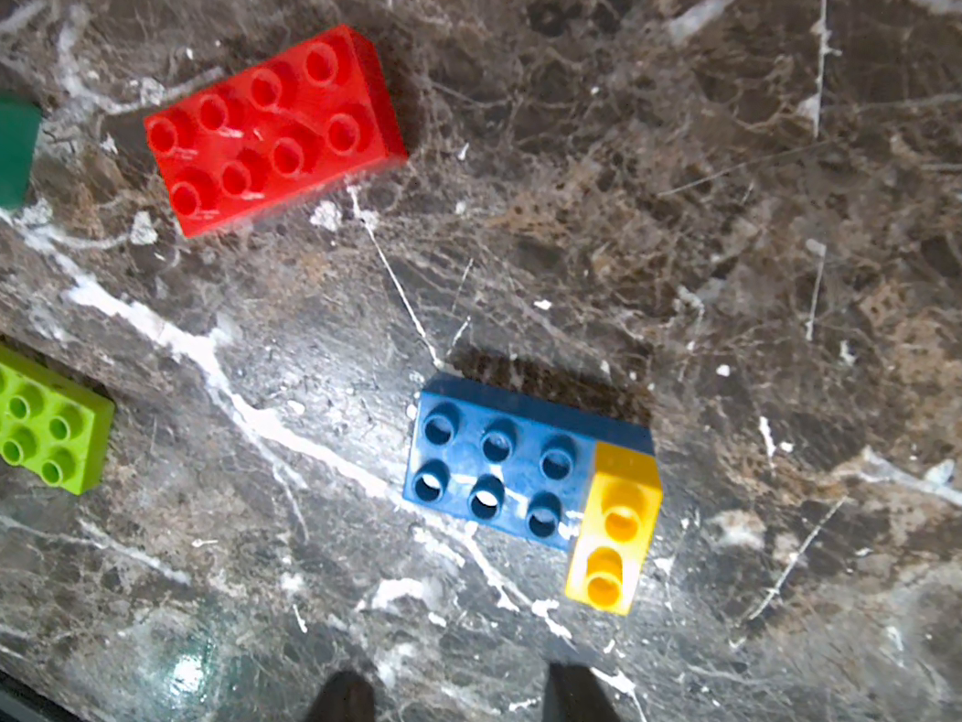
[request] Using a depth slice that isolates whichever of the lime-green brick seen at [19, 411] and the yellow brick seen at [623, 502] is nearer, would the slice contain the yellow brick seen at [623, 502]?
[reply] Yes.
[request] Would a student be correct in claiming the camera is closer to the lime-green brick seen at [19, 411] than to the yellow brick seen at [623, 502]?
[reply] No.
[request] Suppose the robot picks up the lime-green brick seen at [19, 411], then the wide blue brick seen at [501, 460]. Which way does its hand move between the picks, right or left?
[reply] Right.
[request] Pulling a string tight with the lime-green brick seen at [19, 411] as the anchor and the wide blue brick seen at [501, 460] as the far end, which way does it stretch in the image, left or right?
[reply] Right.
